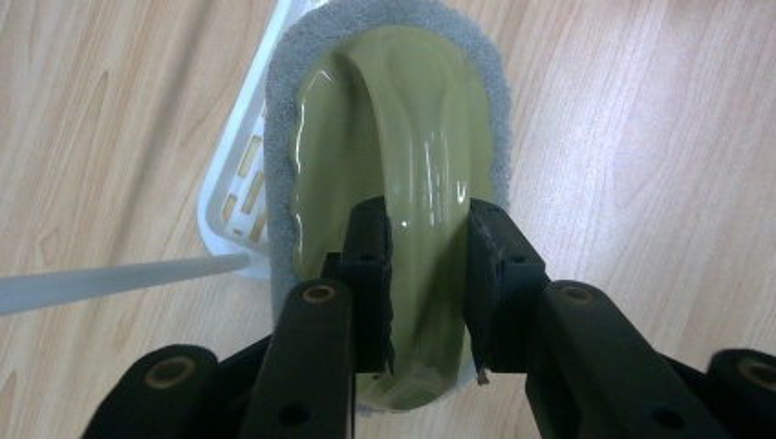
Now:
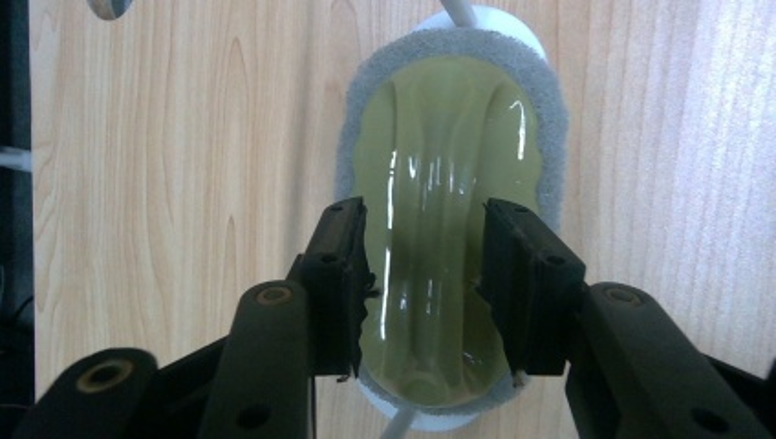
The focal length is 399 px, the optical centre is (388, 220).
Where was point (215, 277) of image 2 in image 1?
[68, 129]
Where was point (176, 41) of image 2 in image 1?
out of view
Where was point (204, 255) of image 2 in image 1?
[61, 104]
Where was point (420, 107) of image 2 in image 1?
moved
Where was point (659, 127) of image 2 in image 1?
hidden
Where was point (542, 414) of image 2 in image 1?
hidden
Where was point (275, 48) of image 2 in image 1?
out of view
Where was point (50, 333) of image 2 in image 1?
out of view
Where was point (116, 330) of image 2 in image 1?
out of view
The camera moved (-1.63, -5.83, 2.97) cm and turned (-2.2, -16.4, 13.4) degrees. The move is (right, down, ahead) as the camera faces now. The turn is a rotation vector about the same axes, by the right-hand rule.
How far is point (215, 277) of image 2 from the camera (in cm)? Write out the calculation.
In image 1: (68, 129)
Lens distortion: small
With the camera's turn undone = (68, 129) rotated by (2.2, 16.4, -13.4) degrees = (211, 182)
Shift in y = 182 - 277 = -95 px
Pixels from centre = 182 - 220 = -38 px
Depth = (focal length × move down - pixels from centre × move ahead) / shift = (399 × (-5.83) - (-38) × 2.97) / (-95) = (-2326.17 - (-112.86)) / (-95) = -2213.31 / (-95) = 23.3 cm
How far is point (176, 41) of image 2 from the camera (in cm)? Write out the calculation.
In image 1: out of view, so can't triangulate
Depth by eye ≈ 22.7 cm
